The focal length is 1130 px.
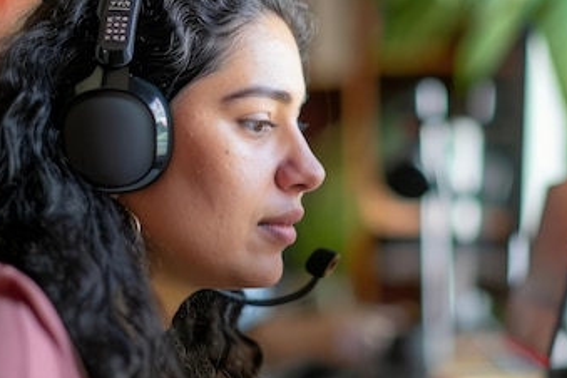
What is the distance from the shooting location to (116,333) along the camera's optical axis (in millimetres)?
728

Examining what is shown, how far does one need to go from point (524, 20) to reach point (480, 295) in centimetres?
67

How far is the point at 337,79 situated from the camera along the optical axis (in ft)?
8.41

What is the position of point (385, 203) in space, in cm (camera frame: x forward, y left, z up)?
(264, -24, -3)

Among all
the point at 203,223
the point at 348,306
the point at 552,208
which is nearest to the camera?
the point at 203,223

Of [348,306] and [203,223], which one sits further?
[348,306]

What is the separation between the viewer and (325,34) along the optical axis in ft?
8.32

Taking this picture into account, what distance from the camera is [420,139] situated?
2.20 metres

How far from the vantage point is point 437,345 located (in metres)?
2.17

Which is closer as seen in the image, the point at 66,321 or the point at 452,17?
the point at 66,321

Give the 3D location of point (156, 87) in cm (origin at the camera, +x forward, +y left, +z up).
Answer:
(86, 10, 8)

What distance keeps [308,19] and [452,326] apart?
1.59 meters

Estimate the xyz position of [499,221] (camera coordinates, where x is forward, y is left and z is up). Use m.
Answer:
(1.94, -0.37, -0.06)

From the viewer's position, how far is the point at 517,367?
6.89 ft

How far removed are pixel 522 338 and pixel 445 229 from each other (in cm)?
79

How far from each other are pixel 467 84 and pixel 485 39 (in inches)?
10.5

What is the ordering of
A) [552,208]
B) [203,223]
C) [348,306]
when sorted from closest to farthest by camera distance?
1. [203,223]
2. [552,208]
3. [348,306]

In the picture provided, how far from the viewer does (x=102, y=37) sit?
846 mm

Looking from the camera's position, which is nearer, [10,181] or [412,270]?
[10,181]

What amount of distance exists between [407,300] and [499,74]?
102cm

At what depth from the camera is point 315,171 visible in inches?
35.8

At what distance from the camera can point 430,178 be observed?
6.96 ft

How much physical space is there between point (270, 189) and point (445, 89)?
5.91ft
